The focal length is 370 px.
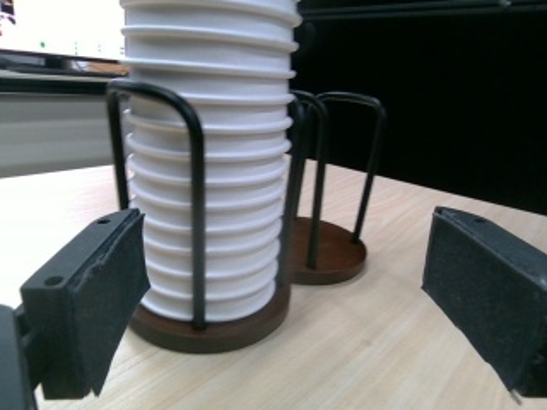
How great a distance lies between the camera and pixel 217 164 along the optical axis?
0.168 metres

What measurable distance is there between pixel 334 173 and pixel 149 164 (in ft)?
1.487

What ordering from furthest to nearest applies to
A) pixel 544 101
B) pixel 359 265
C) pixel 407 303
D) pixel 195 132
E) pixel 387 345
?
pixel 544 101
pixel 359 265
pixel 407 303
pixel 387 345
pixel 195 132

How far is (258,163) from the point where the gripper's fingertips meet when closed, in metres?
0.071

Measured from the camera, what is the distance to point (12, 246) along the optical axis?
271 mm

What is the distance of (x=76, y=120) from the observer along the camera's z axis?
1.407 meters

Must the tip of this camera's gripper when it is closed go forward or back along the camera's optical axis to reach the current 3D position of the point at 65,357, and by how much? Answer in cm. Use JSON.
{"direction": "back", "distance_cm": 5.0}

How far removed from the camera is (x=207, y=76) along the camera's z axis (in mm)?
155

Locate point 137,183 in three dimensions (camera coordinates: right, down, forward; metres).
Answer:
(-0.069, -0.011, 0.184)

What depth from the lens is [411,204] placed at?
48.1cm

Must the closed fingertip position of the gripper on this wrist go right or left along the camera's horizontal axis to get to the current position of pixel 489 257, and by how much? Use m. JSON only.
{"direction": "right", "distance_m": 0.042}

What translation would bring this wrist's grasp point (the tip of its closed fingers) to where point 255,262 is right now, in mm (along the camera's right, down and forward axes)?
(-12, 23, 84)

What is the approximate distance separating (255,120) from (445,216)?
0.327 feet

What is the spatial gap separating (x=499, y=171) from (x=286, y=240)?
29.89 inches

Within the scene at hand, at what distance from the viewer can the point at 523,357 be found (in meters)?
0.070

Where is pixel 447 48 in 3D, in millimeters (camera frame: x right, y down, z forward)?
(399, -362, 879)

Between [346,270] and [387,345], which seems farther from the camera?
[346,270]

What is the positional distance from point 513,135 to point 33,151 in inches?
58.55

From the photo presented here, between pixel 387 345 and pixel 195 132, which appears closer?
pixel 195 132

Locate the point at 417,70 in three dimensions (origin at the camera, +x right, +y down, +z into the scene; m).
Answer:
(0.357, -0.334, 0.943)

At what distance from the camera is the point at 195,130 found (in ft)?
0.480

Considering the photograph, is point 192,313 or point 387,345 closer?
point 192,313

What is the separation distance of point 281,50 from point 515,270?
13.4 cm

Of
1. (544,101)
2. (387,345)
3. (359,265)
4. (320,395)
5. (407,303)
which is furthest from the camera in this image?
(544,101)

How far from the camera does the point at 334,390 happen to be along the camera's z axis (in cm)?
18.0

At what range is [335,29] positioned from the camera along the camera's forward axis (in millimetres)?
1158

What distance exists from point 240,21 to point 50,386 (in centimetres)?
14.2
